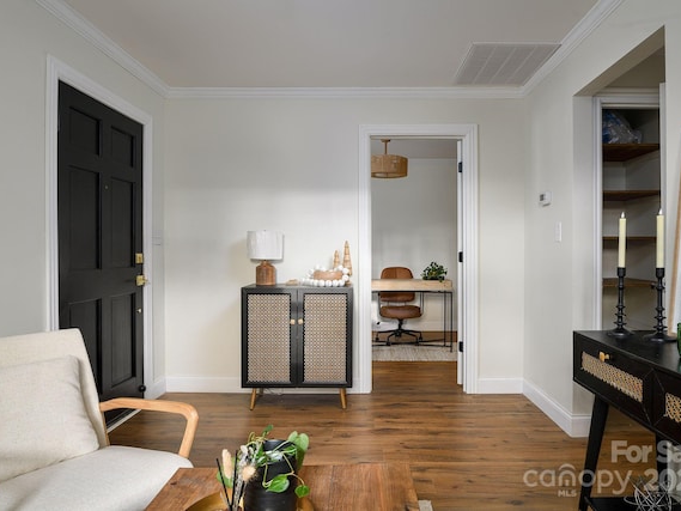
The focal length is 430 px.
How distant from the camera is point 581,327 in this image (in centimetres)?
265

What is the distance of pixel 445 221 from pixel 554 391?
141 inches

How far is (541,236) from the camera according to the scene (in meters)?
3.16

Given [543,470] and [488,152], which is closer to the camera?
[543,470]

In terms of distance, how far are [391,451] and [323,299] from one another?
1.15 m

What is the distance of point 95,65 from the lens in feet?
8.82

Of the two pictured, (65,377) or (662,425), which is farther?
(65,377)

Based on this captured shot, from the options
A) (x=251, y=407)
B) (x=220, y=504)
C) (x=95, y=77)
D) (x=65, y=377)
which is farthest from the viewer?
(x=251, y=407)

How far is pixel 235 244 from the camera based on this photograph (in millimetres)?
3572

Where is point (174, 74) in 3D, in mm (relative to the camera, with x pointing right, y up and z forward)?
(-1258, 1369, 3272)

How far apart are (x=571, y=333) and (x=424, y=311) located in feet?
11.3

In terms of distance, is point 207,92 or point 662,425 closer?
point 662,425

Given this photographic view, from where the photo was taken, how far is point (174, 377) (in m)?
3.61

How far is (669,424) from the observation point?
1271 mm

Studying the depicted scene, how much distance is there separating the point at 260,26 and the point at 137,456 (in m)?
2.31

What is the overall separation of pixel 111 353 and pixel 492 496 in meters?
2.47

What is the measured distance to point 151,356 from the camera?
3.37m

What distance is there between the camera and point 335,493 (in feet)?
4.12

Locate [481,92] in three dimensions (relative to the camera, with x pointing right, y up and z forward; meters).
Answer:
(1.16, 1.34, 3.48)

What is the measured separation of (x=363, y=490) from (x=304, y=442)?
10.4 inches

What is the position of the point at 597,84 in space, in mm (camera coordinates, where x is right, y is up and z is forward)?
(1528, 1015, 2493)

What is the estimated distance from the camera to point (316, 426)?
289cm

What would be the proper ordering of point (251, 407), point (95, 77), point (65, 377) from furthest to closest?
point (251, 407) > point (95, 77) > point (65, 377)
